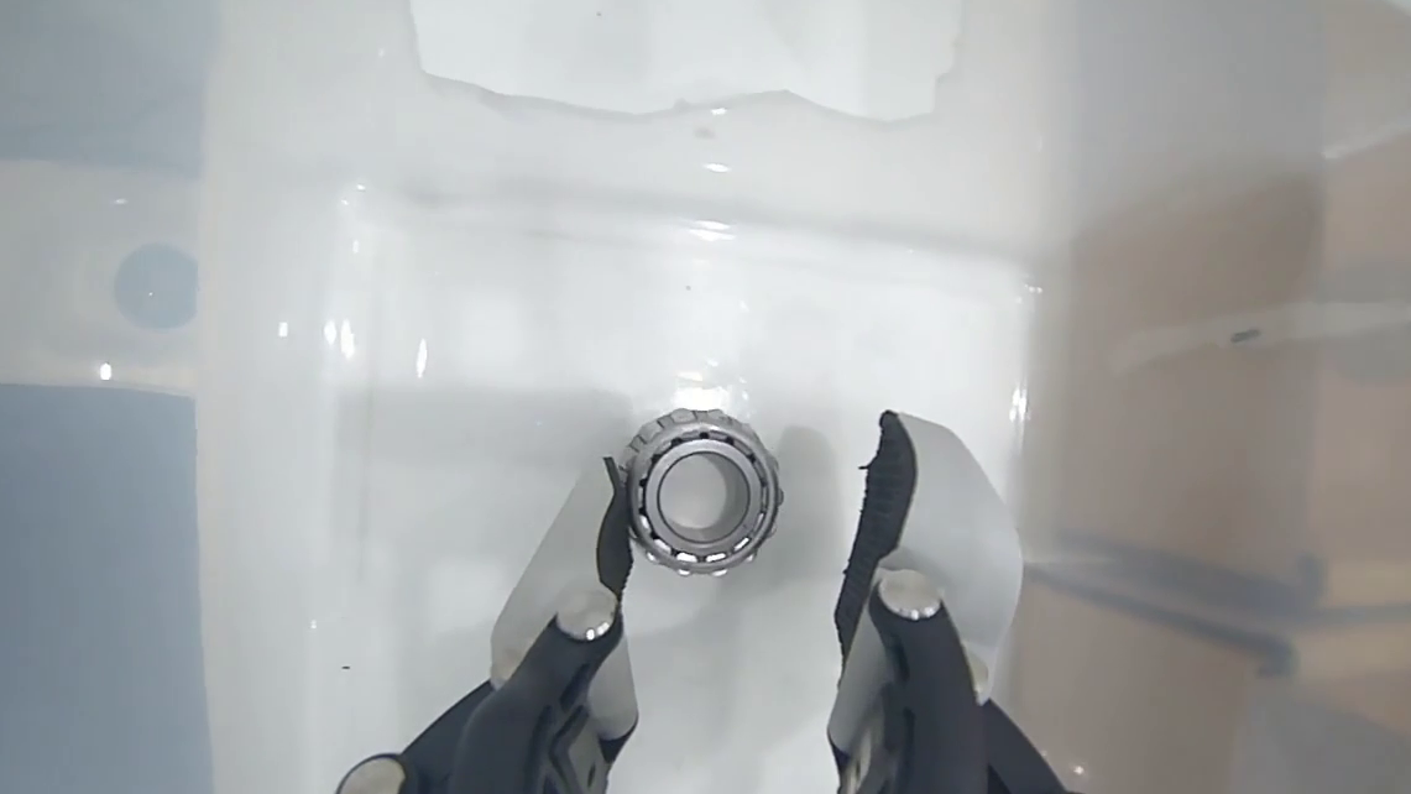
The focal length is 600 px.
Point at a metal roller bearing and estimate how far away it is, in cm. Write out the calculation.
Pixel: (705, 495)
Edge pixels: (704, 411), (704, 573)
Apparent size = 573 − 411 = 162 px
Physical size ≈ 3.4 cm
Distance from the camera = focal length × physical size ÷ apparent size = 600 × 3.4 ÷ 162 = 12.6 cm
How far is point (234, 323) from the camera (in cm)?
12.6
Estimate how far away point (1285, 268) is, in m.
0.10
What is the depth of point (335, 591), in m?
0.13
